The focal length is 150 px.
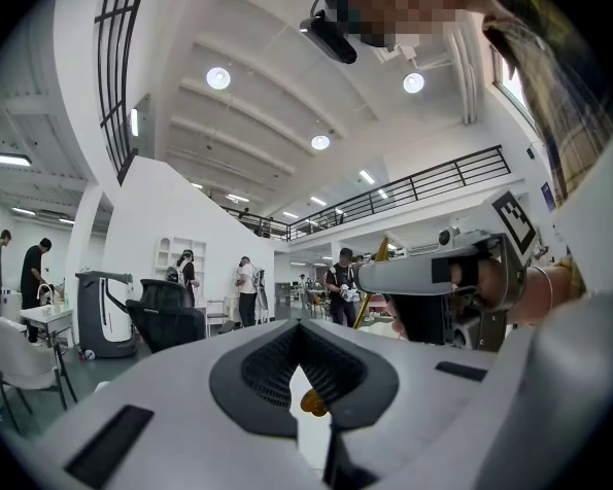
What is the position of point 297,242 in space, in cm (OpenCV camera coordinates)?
(-36.3, -10.3, 605.9)

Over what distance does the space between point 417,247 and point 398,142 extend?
16.515 feet

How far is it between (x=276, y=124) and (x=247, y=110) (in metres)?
1.04

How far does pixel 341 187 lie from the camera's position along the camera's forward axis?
22.395ft

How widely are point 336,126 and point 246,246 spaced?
4728mm

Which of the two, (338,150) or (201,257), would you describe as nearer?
(201,257)

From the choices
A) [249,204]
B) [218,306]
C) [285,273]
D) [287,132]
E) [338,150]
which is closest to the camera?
[218,306]

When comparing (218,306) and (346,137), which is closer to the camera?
(218,306)

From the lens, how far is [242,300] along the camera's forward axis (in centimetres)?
295.1

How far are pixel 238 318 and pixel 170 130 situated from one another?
21.271 ft

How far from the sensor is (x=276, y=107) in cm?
384.6

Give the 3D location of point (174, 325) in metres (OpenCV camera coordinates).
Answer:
(-0.678, 0.424, 0.593)

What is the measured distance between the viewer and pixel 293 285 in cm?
674.3

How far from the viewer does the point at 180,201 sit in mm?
2660

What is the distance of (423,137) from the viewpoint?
3600mm

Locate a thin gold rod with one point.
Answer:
(380, 256)

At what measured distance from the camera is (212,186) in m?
6.39

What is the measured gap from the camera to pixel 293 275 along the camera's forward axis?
6918 millimetres
